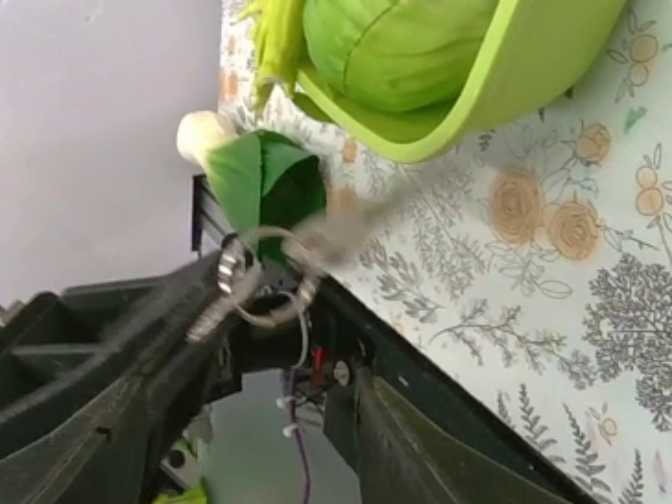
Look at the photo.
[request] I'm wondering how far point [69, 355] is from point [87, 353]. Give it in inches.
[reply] Approx. 0.4 in
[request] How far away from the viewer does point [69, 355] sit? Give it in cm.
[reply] Approx. 17.9 cm
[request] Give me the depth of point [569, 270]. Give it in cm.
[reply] Approx. 35.1 cm
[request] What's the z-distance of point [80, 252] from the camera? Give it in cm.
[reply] Approx. 80.4 cm
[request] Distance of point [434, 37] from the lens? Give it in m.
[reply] Approx. 0.314 m
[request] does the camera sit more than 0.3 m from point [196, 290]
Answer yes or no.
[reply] No
